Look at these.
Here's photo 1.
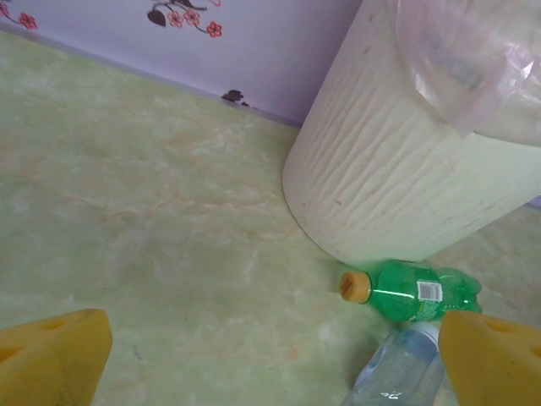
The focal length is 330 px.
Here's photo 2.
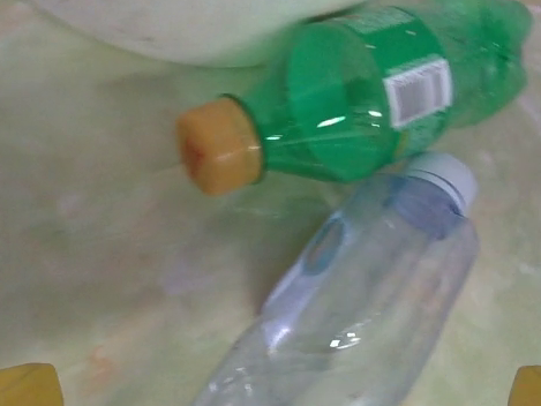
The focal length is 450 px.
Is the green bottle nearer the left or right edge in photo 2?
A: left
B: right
B
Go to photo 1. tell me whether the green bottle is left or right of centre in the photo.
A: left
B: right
B
